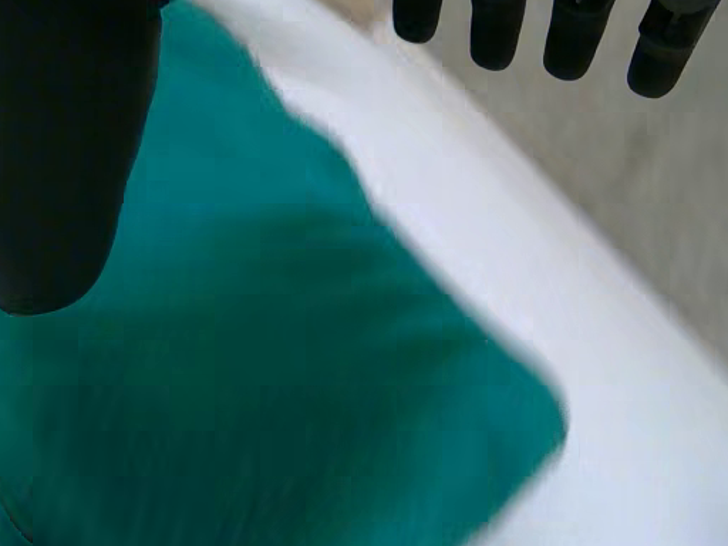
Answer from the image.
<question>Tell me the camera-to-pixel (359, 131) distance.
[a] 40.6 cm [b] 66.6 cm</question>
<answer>[a] 40.6 cm</answer>
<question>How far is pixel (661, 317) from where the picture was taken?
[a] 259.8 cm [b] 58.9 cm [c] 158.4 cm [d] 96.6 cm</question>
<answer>[b] 58.9 cm</answer>
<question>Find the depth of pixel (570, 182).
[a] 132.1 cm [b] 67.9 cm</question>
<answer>[b] 67.9 cm</answer>
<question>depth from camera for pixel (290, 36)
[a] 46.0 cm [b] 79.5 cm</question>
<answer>[a] 46.0 cm</answer>
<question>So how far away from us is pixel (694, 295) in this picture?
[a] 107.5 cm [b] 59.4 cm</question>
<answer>[b] 59.4 cm</answer>
